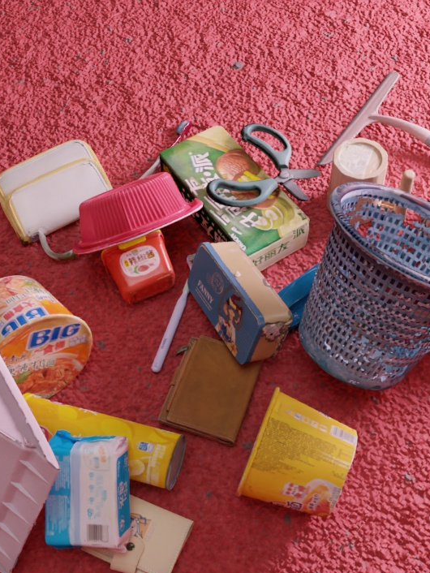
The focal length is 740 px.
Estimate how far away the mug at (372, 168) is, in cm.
109.5
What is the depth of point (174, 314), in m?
1.032
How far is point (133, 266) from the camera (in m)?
1.013
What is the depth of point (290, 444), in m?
0.822
